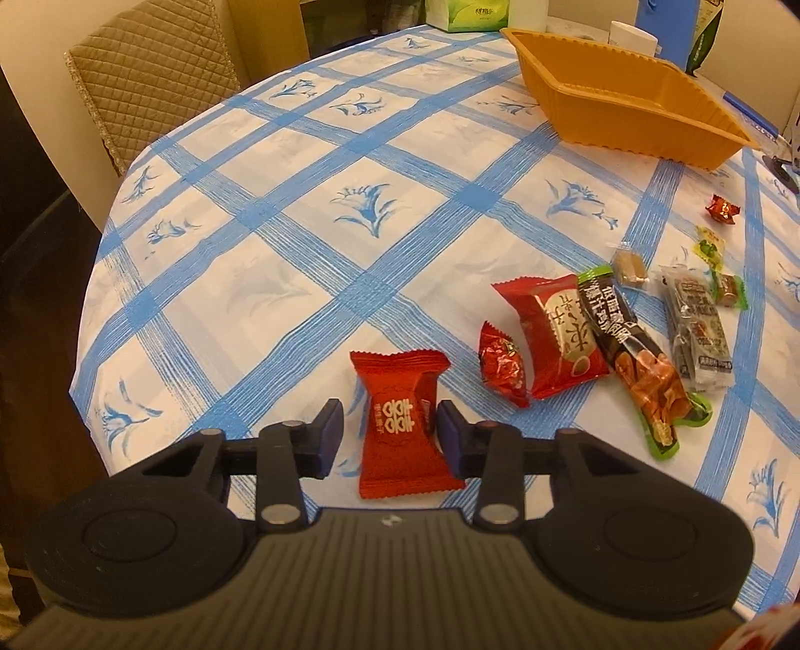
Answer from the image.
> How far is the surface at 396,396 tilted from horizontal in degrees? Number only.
7
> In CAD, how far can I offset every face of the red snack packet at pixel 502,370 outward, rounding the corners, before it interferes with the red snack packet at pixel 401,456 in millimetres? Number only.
18
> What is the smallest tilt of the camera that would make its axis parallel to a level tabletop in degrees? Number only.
59
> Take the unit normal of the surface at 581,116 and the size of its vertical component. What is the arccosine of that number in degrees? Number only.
72
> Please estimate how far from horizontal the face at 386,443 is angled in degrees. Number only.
32
